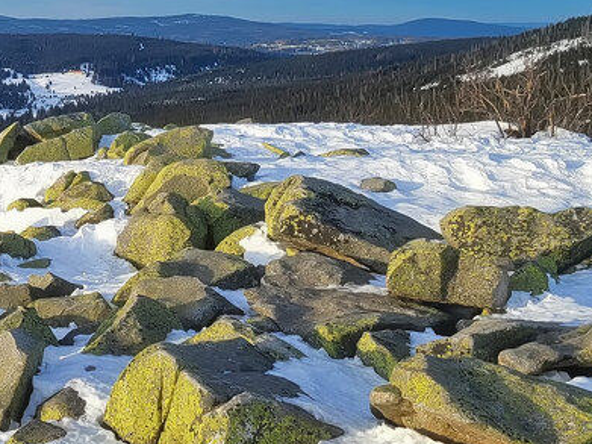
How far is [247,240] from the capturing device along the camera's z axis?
62.8 feet

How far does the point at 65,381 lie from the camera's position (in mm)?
12484

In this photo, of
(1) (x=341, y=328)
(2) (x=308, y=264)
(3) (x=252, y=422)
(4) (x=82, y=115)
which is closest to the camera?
(3) (x=252, y=422)

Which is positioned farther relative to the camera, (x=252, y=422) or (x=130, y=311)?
(x=130, y=311)

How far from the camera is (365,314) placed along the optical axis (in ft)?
48.2

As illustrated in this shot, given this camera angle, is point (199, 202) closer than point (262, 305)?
No

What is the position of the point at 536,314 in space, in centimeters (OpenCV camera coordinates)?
(364, 141, 1555)

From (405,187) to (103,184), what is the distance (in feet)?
27.7

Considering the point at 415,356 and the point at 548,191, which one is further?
the point at 548,191

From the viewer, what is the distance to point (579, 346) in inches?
525

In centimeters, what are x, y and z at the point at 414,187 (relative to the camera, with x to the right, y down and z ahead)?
(310, -101, 2629)

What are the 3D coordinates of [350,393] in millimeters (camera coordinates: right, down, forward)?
(621, 2208, 12330)

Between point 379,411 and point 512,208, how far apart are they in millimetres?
8581

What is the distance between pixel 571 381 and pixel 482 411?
2774mm

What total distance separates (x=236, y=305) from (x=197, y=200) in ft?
19.6

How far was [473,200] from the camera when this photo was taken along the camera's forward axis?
25.1 m

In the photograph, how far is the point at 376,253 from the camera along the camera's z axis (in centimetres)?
1796

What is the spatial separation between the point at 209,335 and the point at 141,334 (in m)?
1.16

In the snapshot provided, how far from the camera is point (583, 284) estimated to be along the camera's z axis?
17301mm

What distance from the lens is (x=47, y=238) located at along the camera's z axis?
70.3 feet

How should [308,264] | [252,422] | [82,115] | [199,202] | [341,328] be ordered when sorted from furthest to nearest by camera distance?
1. [82,115]
2. [199,202]
3. [308,264]
4. [341,328]
5. [252,422]

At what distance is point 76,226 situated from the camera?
72.7ft

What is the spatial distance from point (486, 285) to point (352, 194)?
4522mm
